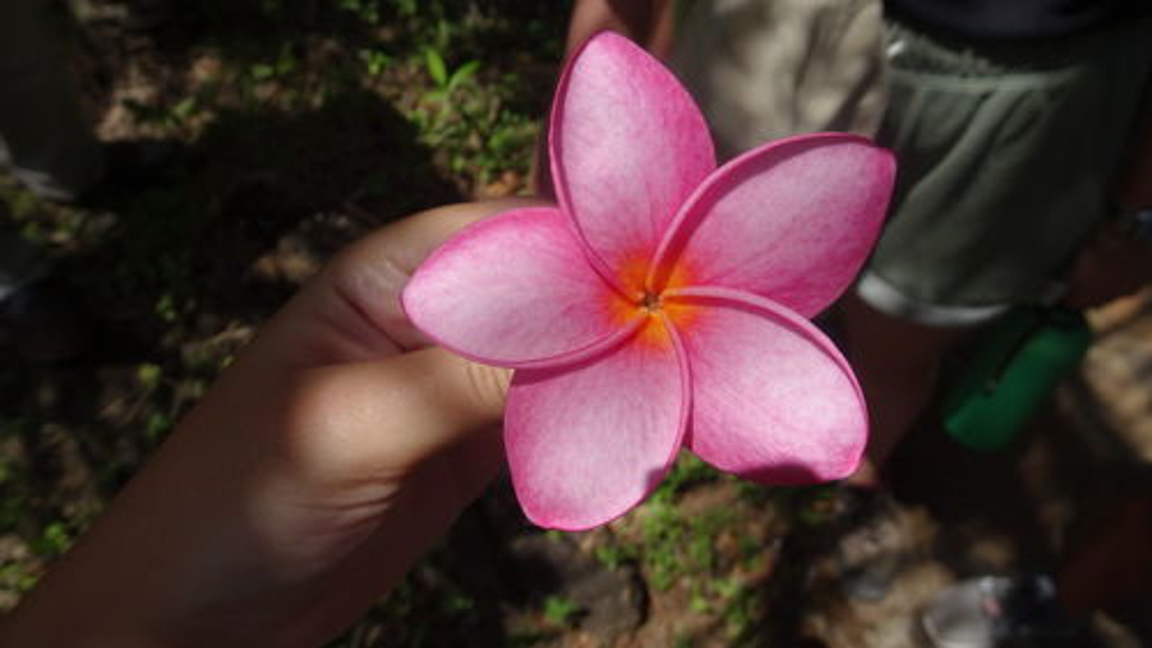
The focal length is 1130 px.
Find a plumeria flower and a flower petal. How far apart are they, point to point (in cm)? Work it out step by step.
Plumeria flower: pixel (662, 296), depth ≈ 19.1 cm
Flower petal: pixel (625, 148), depth ≈ 18.5 cm
Gap in the image plane ≈ 2.5 cm
Depth gap = 19.1 − 18.5 = 0.6 cm
Total distance = √(gap in the image plane² + depth gap²) = √(2.5² + 0.6²) = 2.6 cm
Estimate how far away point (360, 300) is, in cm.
24.3
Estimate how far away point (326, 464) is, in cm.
21.4
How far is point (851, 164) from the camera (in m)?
0.183
